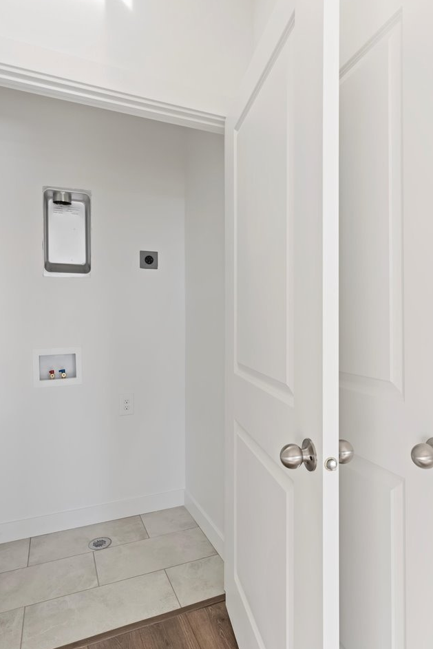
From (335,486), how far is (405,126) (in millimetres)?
719

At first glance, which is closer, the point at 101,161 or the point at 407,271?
the point at 407,271

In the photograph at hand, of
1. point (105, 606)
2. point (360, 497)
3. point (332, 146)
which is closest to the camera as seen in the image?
point (332, 146)

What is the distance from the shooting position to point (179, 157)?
2.52 meters

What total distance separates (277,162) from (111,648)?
5.59ft

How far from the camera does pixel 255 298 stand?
1.23m

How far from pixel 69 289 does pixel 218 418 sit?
107 centimetres

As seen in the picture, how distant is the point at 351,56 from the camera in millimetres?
988

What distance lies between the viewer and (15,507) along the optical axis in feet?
7.35

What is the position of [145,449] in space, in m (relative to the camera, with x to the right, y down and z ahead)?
(-0.42, 0.75, 2.52)

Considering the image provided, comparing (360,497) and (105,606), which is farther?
(105,606)

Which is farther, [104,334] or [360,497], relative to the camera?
[104,334]

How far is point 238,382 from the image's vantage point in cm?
142

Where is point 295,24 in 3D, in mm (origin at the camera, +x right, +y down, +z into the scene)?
(171, -647, 869)

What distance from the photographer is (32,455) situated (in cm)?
226

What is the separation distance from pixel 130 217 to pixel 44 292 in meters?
0.64

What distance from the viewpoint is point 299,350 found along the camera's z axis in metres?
0.87

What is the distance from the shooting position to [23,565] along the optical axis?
2019 millimetres

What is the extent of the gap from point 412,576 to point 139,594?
4.46ft

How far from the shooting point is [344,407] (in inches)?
40.9

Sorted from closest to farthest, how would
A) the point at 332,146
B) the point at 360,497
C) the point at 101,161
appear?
the point at 332,146 → the point at 360,497 → the point at 101,161

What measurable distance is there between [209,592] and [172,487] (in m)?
0.87

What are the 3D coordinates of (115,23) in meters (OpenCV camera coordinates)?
(-0.35, -1.04, 1.43)
